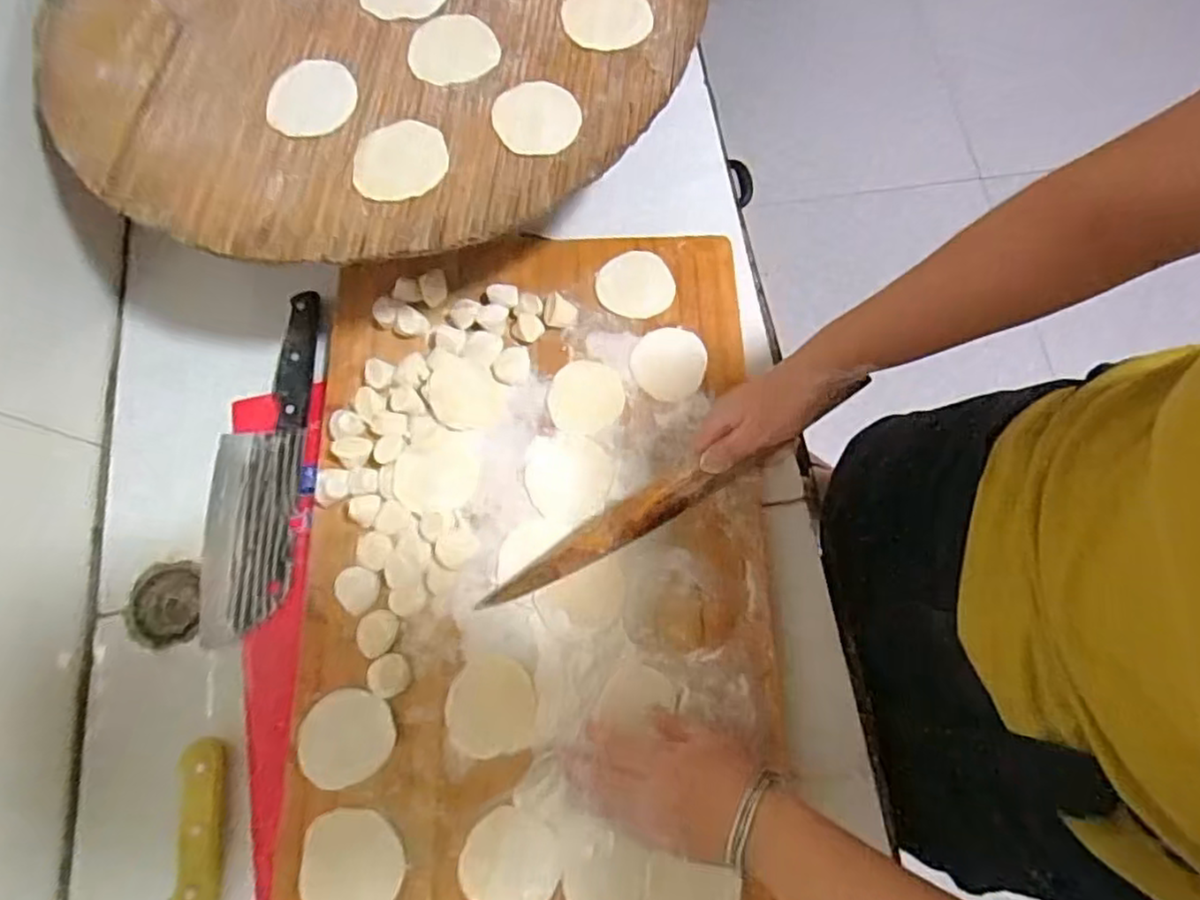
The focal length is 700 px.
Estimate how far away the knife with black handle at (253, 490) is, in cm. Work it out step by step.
Edges: (295, 295), (252, 632)
Physical size: about 29.5 cm
Size in the image = sqrt((295 - 252)^2 + (632 - 295)^2) = 340 px
Depth = focal length * physical size / size in the image = 700 * 29.5 / 340 = 60.7 cm
